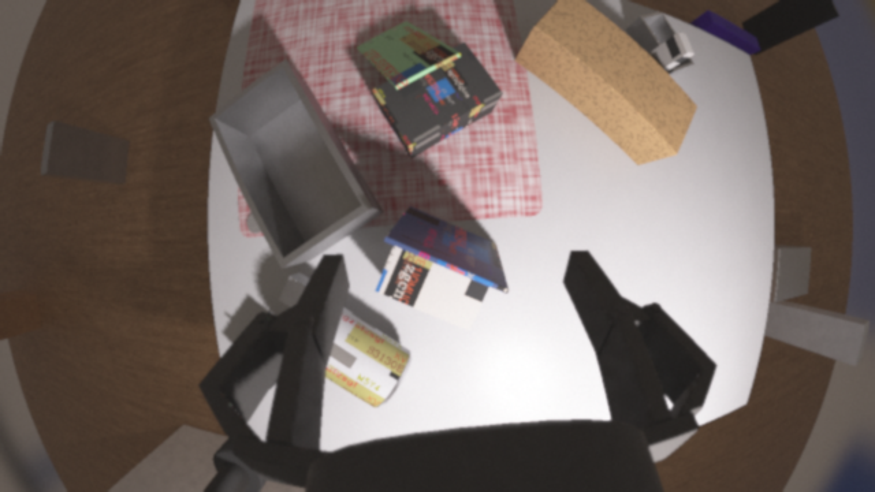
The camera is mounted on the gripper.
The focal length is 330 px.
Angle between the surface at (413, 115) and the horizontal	0°
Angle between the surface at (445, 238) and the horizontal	73°
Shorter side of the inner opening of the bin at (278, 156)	3 inches
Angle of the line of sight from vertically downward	4°
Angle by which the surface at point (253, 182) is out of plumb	0°
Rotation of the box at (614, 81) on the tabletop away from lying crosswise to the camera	36°
